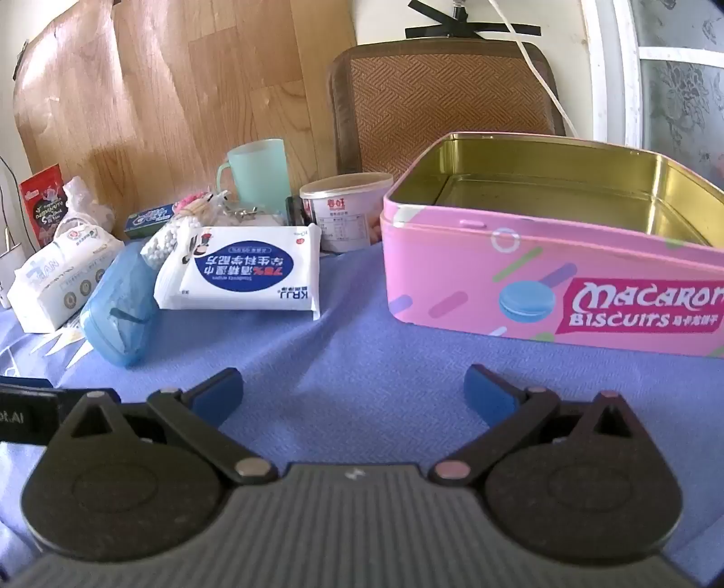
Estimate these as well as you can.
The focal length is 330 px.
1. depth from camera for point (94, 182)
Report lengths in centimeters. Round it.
51 centimeters.
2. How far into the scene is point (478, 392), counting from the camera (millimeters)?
118 millimeters.
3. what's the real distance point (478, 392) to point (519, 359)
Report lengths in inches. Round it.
2 inches.
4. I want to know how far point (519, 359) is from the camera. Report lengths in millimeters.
152 millimeters.
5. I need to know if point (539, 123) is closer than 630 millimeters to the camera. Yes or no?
Yes.
